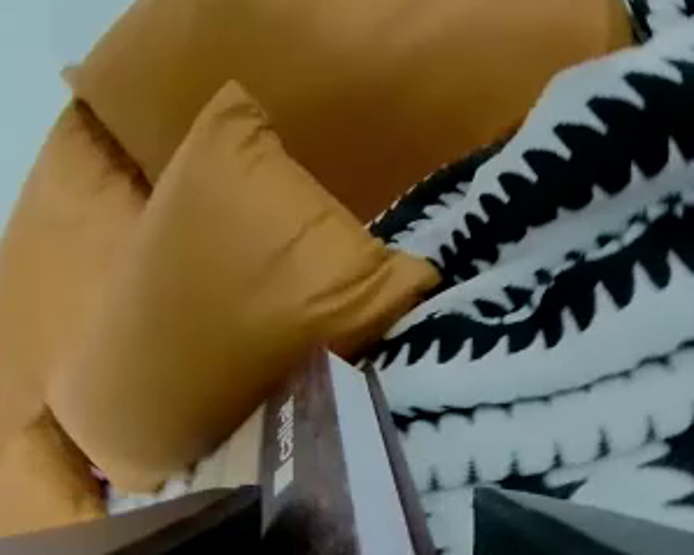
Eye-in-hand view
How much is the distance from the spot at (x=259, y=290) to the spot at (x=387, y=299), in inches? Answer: 2.7 in or so.
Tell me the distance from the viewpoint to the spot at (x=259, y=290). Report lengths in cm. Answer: 18.0 cm, roughly.
